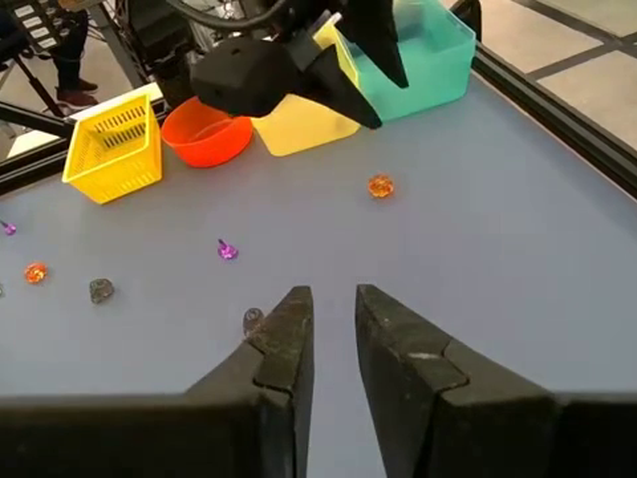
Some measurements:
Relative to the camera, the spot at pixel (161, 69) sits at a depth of 578 millimeters.
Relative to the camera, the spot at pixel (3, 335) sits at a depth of 427 millimeters.
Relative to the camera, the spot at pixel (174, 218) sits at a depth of 484 millimeters.
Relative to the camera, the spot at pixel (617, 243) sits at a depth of 333 millimeters.
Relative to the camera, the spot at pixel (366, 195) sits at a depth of 433 millimeters.
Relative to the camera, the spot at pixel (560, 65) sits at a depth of 1872 millimeters.
